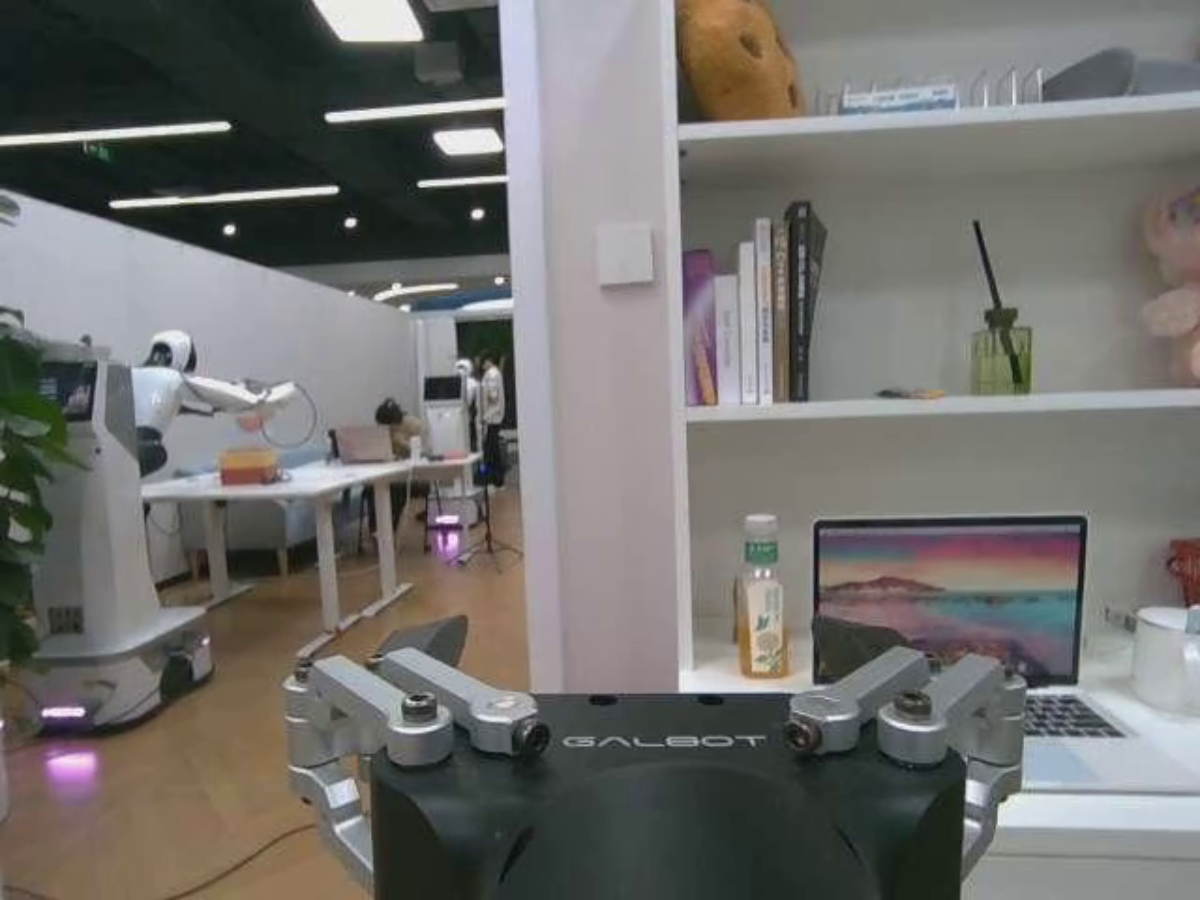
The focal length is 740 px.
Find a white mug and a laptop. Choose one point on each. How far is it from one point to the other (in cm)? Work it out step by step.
White mug: pixel (1165, 645), depth ≈ 80.1 cm
Laptop: pixel (951, 589), depth ≈ 84.1 cm
Gap in the image plane ≈ 22.2 cm
Depth gap = 84.1 − 80.1 = 4.0 cm
Straight-line distance = √(gap in the image plane² + depth gap²) = √(22.2² + 4.0²) = 22.6 cm
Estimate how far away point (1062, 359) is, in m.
1.113
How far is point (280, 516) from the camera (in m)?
4.401
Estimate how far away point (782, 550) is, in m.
1.176
